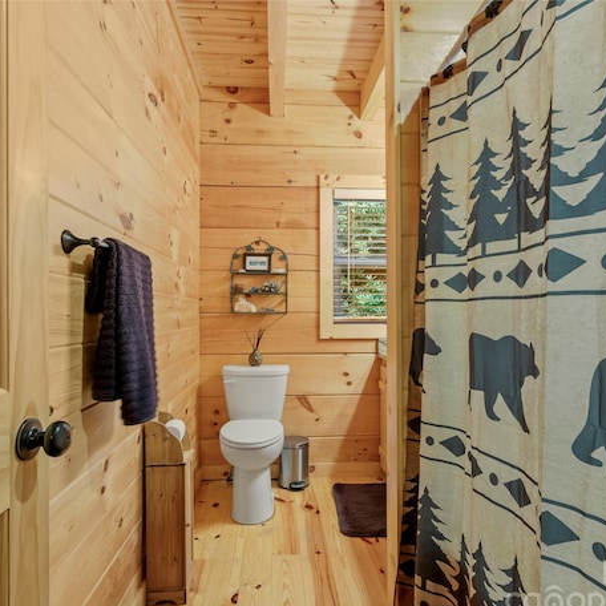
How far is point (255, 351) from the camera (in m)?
2.62
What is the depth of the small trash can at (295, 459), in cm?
248.6
